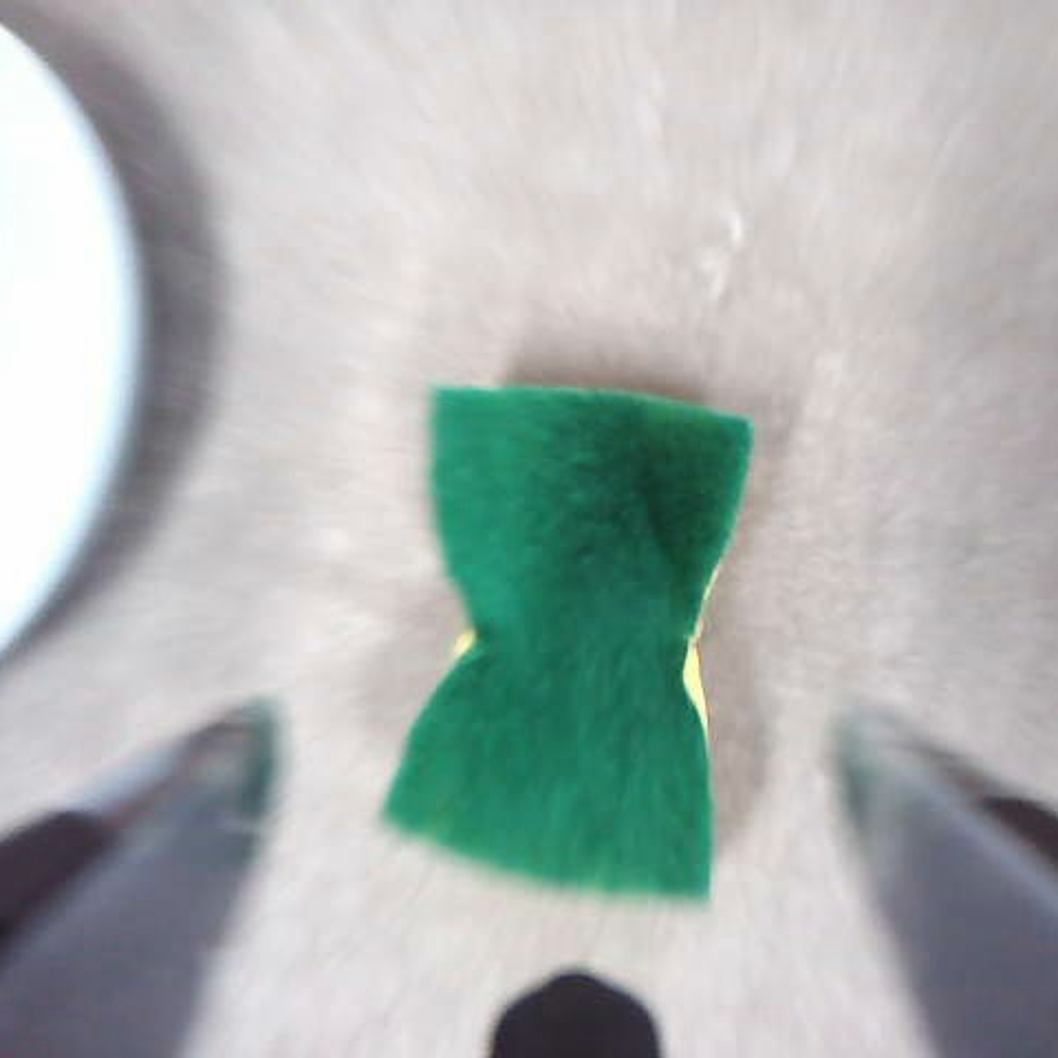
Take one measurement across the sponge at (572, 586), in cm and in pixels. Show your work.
Real span ≈ 9.8 cm
Edge pixels: (544, 880), (591, 391)
Apparent span = √((591 - 544)² + (880 - 391)²) = 491 px
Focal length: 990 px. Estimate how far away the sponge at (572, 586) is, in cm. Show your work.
Depth = focal length × real span / apparent span = 990 × 9.8 / 491 = 19.8 cm
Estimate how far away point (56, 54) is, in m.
0.267
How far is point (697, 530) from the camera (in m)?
0.205
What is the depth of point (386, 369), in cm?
24.4
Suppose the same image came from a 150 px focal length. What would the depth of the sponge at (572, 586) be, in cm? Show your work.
Depth = focal length × real span / apparent span = 150 × 9.8 / 491 = 3.0 cm
